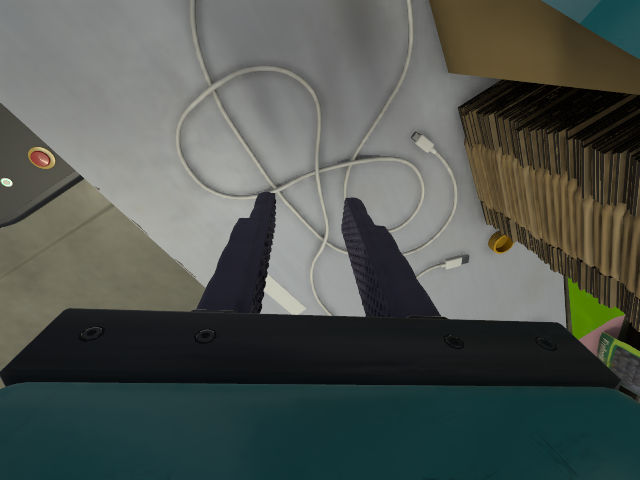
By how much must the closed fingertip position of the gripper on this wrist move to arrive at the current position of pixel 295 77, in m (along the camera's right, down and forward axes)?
(-0.014, -0.122, 0.062)

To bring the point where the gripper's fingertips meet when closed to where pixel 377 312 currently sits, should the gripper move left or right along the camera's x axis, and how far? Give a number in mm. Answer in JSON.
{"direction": "right", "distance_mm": 28}

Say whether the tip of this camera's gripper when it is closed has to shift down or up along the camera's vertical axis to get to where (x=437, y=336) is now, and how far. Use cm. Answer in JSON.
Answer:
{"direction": "down", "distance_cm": 4.2}

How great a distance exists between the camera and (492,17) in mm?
213

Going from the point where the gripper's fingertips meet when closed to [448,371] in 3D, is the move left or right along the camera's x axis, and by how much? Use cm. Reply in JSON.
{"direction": "right", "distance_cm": 3.5}

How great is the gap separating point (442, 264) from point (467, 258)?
0.037 metres

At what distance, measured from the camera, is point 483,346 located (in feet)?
0.246

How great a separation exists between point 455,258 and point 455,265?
0.011 meters

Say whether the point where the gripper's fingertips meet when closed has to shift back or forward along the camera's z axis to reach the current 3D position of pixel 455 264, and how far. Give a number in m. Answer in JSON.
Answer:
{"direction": "forward", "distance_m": 0.221}

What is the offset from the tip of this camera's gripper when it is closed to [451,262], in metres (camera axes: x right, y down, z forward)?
(0.186, 0.049, 0.217)

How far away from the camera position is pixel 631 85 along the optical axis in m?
0.158

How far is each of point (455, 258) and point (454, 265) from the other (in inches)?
0.42

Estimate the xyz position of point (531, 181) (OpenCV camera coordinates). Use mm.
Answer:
(184, -51, 271)

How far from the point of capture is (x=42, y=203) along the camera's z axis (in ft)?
2.342

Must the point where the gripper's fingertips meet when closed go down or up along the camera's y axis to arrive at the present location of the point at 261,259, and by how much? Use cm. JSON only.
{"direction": "down", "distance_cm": 2.7}

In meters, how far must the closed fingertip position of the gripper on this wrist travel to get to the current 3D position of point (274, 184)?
0.120

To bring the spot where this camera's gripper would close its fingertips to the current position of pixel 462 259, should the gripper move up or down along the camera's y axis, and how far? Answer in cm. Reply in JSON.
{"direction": "down", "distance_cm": 4.6}

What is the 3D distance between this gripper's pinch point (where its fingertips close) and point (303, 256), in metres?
0.171

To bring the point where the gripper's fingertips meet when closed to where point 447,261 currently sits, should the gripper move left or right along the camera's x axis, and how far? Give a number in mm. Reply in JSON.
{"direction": "right", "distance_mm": 180}

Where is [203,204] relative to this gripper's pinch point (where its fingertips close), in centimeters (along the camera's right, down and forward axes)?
(-11.0, -1.7, 10.5)
